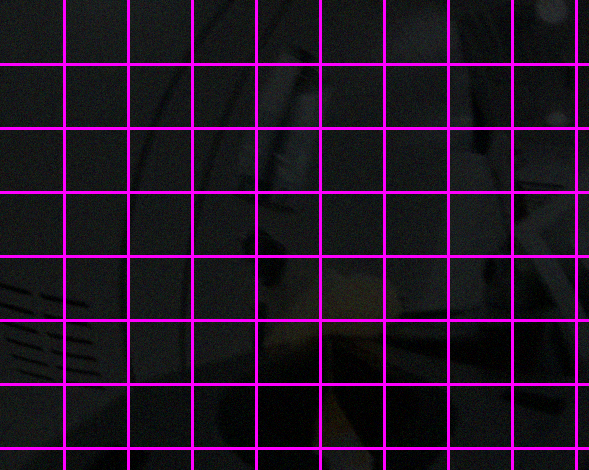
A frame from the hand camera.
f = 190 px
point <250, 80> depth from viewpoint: 9.2 cm.
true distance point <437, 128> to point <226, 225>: 28.1 cm.
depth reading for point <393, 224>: 17.0 cm.
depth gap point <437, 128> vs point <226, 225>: 9.3 cm.
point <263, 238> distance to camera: 11.1 cm.
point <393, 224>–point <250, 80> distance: 16.4 cm.
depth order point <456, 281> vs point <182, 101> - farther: Point <456, 281>.
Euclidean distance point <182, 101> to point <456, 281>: 33.2 cm.
